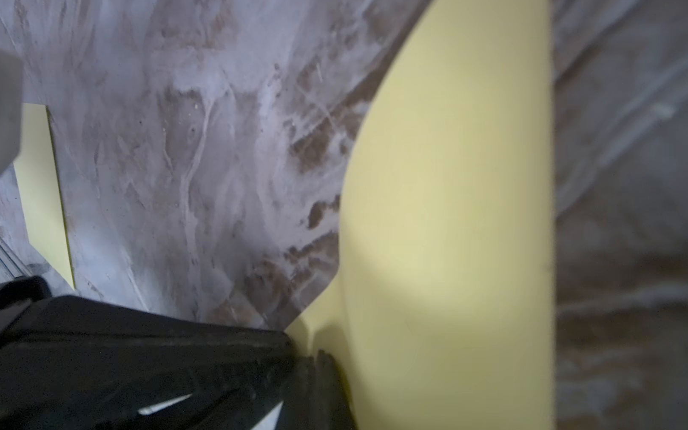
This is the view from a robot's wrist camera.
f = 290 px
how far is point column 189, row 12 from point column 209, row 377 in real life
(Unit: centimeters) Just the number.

11.7

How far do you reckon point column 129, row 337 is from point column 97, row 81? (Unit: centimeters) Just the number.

14.5

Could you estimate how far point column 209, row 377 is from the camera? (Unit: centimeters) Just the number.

7.9

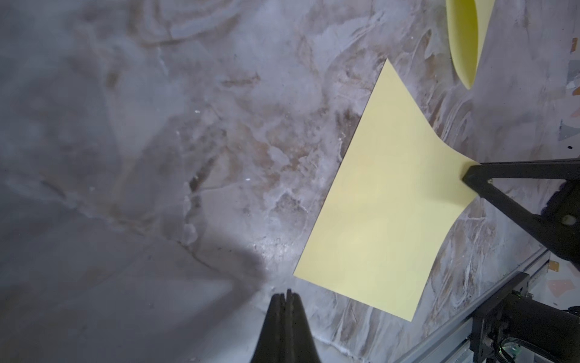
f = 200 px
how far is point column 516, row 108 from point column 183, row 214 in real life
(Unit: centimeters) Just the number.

40.6

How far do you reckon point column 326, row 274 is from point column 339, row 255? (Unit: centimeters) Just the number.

1.4

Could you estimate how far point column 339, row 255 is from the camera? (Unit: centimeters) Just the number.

13.2

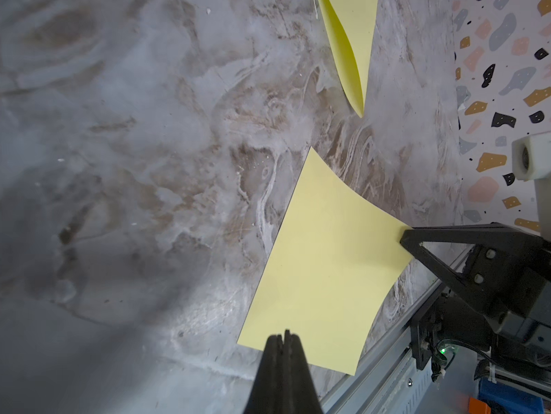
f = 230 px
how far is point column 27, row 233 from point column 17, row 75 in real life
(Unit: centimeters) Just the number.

5.4

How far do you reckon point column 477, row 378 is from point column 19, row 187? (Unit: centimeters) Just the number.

82.9

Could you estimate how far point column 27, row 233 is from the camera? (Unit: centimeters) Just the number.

8.8

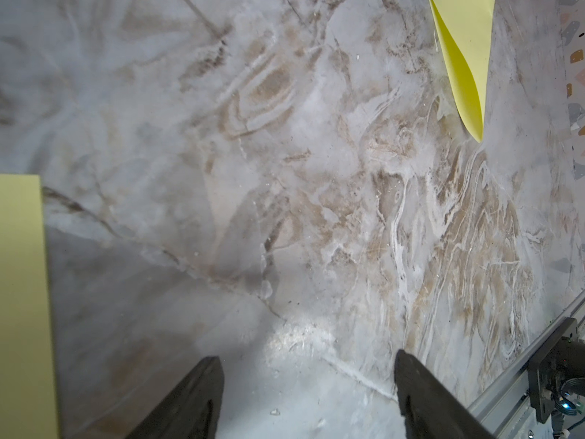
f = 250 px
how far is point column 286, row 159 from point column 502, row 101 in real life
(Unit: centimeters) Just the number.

31.9

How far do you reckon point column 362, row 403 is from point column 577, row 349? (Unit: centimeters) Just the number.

36.3

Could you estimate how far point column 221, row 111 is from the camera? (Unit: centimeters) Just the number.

11.5

